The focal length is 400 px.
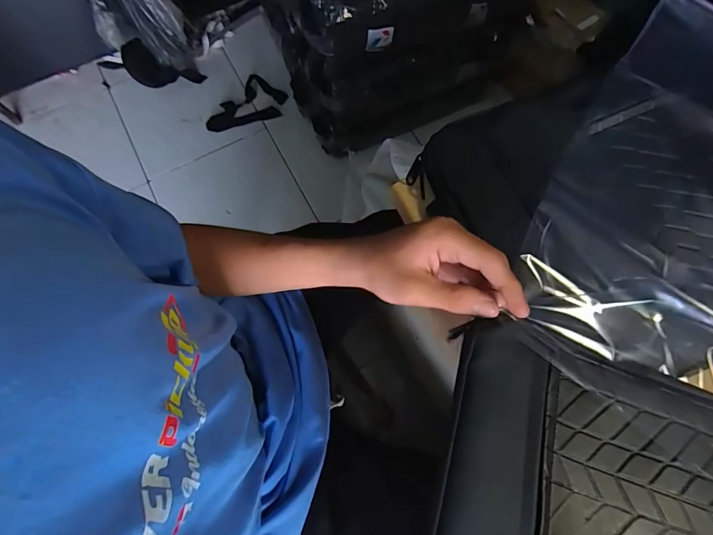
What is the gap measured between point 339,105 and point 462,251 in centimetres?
86.7

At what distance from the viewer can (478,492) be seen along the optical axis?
225mm

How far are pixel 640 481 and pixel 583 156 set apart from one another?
257 mm

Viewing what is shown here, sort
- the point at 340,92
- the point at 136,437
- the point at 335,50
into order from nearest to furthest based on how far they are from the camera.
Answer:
the point at 136,437
the point at 335,50
the point at 340,92

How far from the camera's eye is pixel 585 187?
1.129 feet

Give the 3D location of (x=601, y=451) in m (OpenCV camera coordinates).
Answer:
(0.160, 0.120, 0.258)

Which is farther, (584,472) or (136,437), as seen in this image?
(584,472)

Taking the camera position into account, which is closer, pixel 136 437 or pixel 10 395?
pixel 10 395

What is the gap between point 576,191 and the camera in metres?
0.342

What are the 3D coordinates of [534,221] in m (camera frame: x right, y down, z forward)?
(0.145, -0.037, 0.321)

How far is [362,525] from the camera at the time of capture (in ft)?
1.503

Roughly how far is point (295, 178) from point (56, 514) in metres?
1.209

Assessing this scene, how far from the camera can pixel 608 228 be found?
0.334 meters

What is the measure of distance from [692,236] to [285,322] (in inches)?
15.59

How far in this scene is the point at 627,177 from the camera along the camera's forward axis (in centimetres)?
34.8

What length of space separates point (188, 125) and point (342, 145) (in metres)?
0.538

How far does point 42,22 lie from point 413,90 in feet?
3.268

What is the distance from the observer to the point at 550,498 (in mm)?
239

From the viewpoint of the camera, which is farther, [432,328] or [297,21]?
[297,21]

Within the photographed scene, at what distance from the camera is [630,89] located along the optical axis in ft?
1.200

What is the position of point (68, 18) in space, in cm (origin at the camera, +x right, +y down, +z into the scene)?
(-77.3, -67.0, 106.3)

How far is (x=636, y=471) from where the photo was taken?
0.841 ft

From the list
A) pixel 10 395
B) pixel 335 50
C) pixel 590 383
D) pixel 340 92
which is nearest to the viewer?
pixel 10 395
